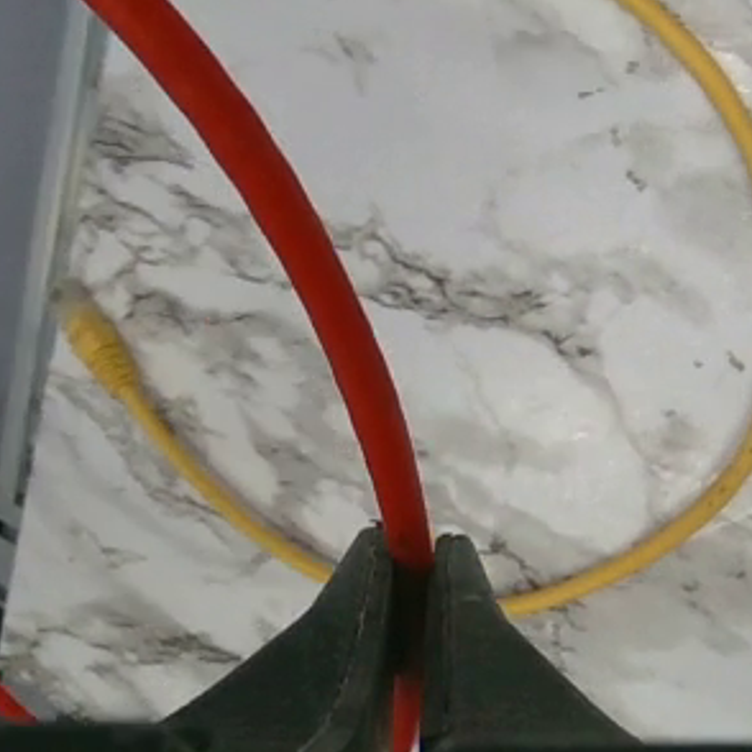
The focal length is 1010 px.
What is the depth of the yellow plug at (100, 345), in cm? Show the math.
True span ≈ 4.8 cm
Edges: (58, 290), (140, 398)
Span in pixels = √((140 − 58)² + (398 − 290)²) = 136 px
Distance from the camera = focal length × true span ÷ span in pixels = 1010 × 4.8 ÷ 136 = 35.6 cm
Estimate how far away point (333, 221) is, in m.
0.299
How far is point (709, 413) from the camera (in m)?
0.267
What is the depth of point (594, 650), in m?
0.298
